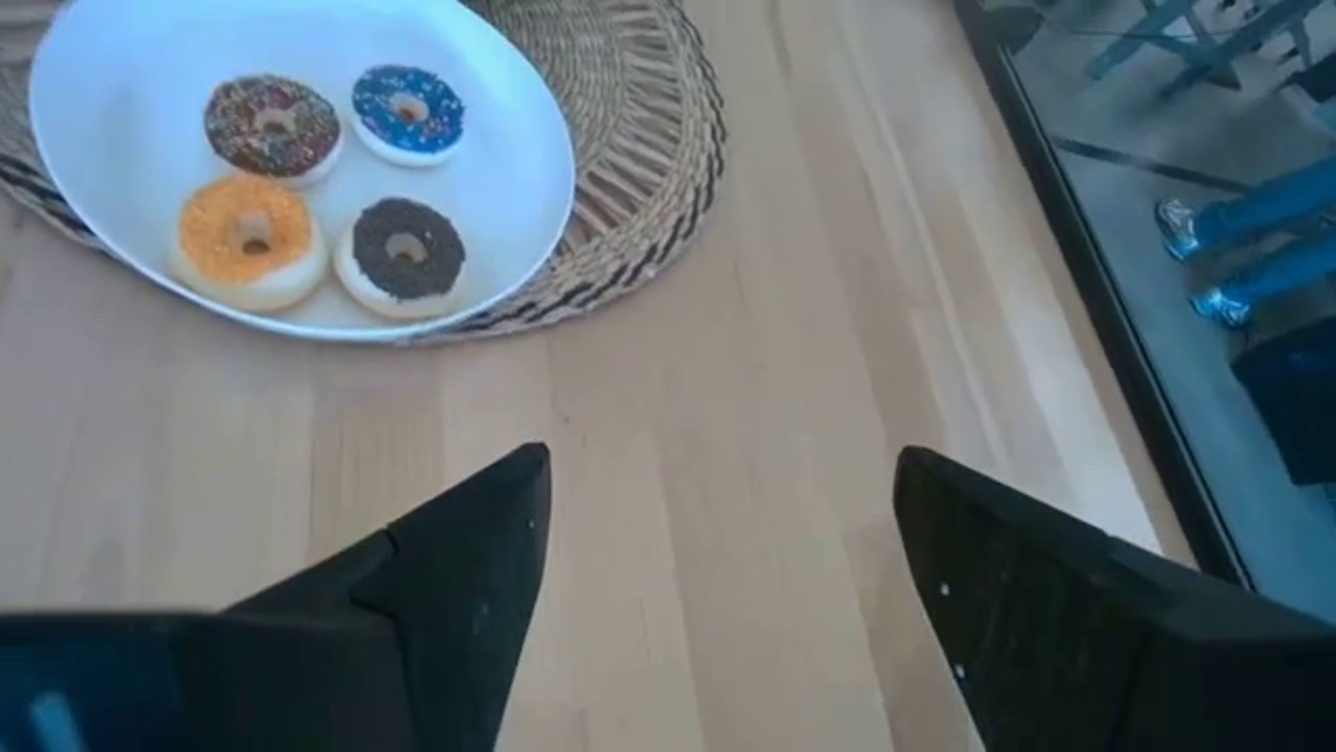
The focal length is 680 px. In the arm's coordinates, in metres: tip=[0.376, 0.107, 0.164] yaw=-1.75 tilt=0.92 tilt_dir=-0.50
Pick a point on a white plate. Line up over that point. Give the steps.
White plate: at (126, 126)
Where the gripper would land: (511, 634)
Gap right in the picture ≈ -0.172 m
Gap up in the picture ≈ 0.169 m
Picture right, in the arm's axes = (cos(yaw), sin(yaw)) = (cos(-1.75), sin(-1.75)) = (-0.178, -0.984)
Picture up, in the arm's axes = (-sin(yaw), cos(yaw)) = (0.984, -0.178)
Move = gap right × picture right + gap up × picture up = -0.172 × (-0.178, -0.984) + 0.169 × (0.984, -0.178) = (0.197, 0.139) m
Goal = tip + move = (0.376, 0.107) + (0.197, 0.139) = (0.573, 0.246) m
Length of the move = √(0.197² + 0.139²) = 0.241 m
Lined up before the move (within 0.02 m)? 0.241 ≥ 0.02, so no
